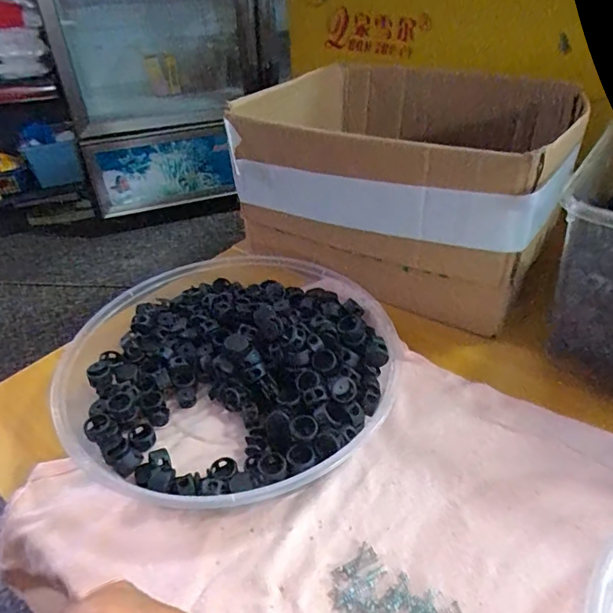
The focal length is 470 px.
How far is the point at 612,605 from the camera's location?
0.232 metres

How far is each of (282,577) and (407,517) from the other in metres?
0.078

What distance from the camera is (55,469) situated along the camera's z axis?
30.1cm

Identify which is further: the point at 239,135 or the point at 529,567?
the point at 239,135

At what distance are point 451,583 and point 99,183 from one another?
1.574m

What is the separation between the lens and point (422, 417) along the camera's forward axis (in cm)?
32.8

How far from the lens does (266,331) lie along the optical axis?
1.135 ft

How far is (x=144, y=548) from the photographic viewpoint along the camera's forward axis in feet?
0.880

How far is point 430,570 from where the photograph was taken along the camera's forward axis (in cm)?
25.0

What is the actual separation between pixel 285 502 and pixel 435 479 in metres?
0.093

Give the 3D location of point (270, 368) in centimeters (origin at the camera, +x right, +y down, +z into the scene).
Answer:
(-2.5, 4.4, 33.6)

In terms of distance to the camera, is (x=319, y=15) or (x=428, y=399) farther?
(x=319, y=15)

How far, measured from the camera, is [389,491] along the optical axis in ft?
0.944

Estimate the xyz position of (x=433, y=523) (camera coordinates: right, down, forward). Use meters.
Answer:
(0.073, 0.124, 0.270)

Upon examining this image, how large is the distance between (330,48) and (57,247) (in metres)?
1.317

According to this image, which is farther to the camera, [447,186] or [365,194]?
[365,194]

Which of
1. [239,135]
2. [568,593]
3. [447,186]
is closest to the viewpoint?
[568,593]

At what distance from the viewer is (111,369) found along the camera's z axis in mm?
360

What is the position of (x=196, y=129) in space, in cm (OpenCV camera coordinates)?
(-35.1, -56.4, 151.4)

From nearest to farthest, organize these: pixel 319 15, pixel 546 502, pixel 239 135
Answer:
pixel 546 502 → pixel 239 135 → pixel 319 15

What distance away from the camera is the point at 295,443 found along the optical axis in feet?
0.962

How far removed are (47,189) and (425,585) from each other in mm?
1707

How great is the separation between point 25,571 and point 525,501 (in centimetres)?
29.7
